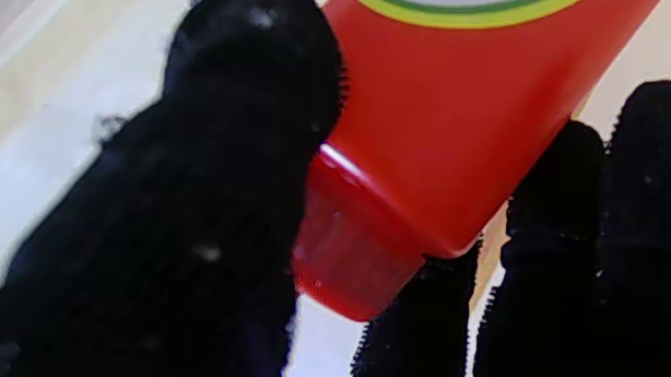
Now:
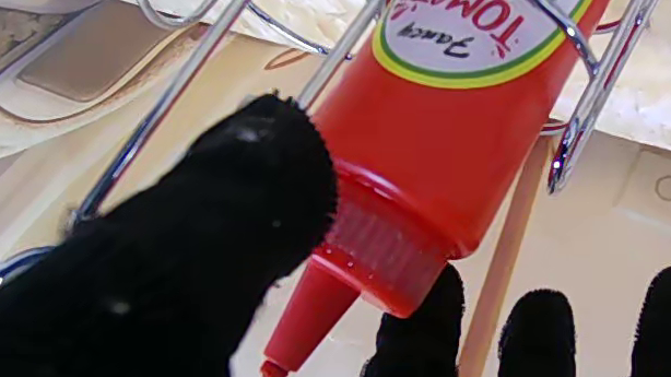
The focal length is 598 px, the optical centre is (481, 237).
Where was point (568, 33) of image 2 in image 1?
moved
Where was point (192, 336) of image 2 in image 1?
on the gripper
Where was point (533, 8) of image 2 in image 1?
moved
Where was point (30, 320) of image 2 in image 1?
on the gripper
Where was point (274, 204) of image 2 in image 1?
on the gripper
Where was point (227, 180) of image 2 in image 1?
on the gripper
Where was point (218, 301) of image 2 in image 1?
on the gripper
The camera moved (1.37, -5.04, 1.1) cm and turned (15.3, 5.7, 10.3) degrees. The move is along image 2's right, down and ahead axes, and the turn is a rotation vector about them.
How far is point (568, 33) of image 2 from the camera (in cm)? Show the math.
In image 1: it moved, so can't triangulate
Depth ≈ 11.7 cm
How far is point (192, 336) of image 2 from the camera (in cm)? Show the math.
In image 1: it moves with the camera, so can't triangulate
Depth ≈ 5.9 cm
